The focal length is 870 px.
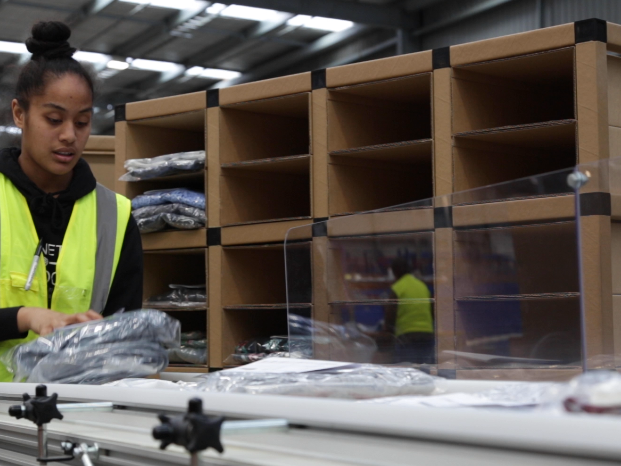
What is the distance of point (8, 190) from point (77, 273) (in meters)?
0.22

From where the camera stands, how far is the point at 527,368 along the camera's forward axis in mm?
1691

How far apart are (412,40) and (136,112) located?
4786 mm

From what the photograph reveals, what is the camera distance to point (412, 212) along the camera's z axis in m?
2.04

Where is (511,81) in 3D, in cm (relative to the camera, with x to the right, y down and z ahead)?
(63, -48, 279)

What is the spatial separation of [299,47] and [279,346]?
601 centimetres

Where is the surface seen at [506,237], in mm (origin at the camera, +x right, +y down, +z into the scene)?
(393, 10, 1766)

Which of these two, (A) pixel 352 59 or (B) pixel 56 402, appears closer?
(B) pixel 56 402

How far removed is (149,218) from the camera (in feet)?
10.8

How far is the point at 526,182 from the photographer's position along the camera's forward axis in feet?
5.34

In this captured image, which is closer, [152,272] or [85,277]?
[85,277]

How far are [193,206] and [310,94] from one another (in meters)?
0.64

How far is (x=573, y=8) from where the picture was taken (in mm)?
6654

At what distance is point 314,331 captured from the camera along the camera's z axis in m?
2.12

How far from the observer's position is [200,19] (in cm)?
773

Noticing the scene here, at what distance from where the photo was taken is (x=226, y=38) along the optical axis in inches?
329

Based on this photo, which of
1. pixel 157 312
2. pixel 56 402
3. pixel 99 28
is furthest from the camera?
pixel 99 28

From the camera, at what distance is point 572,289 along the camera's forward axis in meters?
1.62

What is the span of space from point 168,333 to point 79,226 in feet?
1.23

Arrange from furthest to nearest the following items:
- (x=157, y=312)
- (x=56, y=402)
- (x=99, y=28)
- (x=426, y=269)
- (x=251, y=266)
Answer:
(x=99, y=28)
(x=251, y=266)
(x=426, y=269)
(x=157, y=312)
(x=56, y=402)

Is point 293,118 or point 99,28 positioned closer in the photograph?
point 293,118

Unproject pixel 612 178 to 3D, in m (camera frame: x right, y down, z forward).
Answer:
(0.51, -0.09, 1.49)

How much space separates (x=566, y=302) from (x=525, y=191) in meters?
0.22
